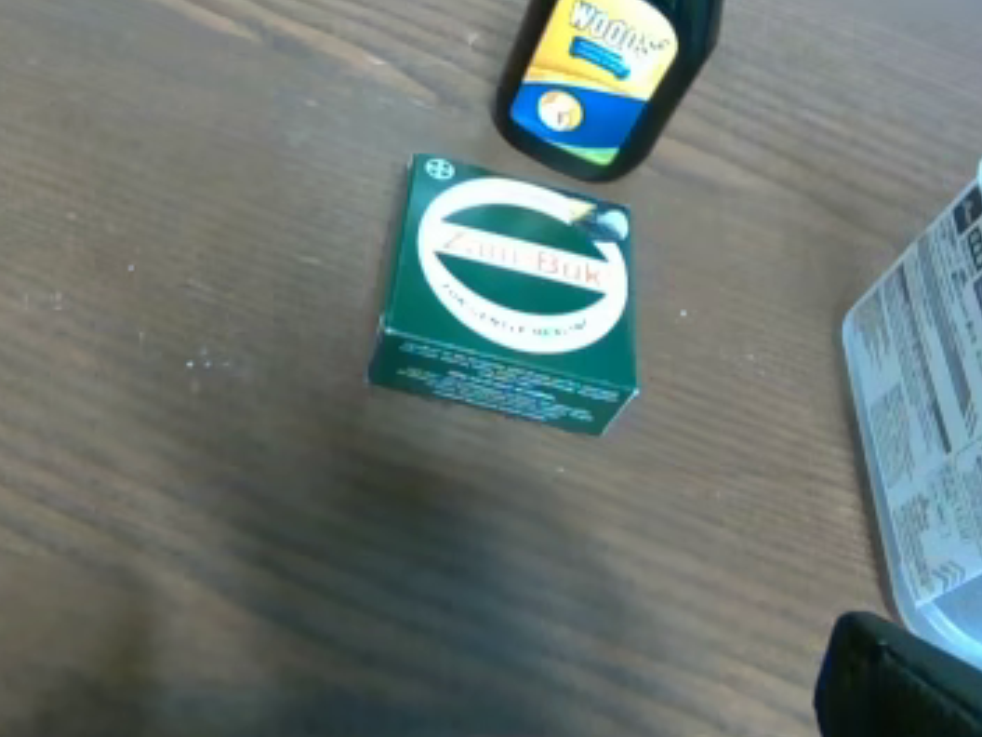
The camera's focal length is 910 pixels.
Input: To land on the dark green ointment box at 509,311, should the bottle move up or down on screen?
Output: down
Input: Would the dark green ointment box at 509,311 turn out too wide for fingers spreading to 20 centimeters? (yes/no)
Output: no
